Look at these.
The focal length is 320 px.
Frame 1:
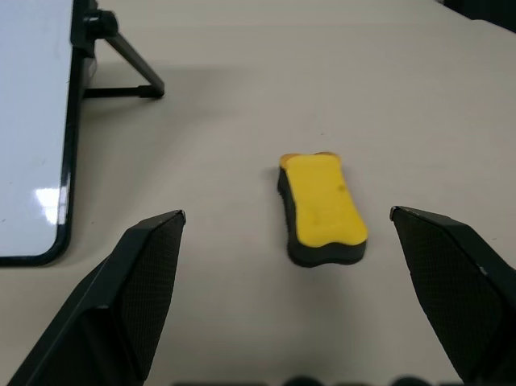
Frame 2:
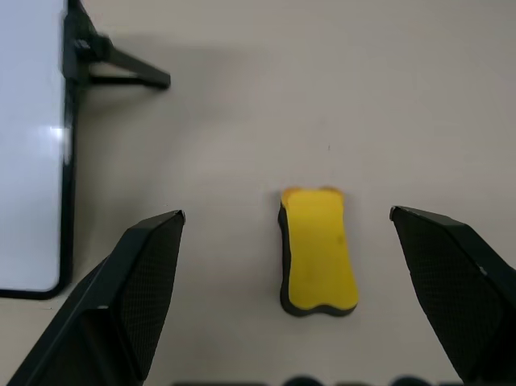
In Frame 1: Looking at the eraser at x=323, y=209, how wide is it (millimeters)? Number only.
36

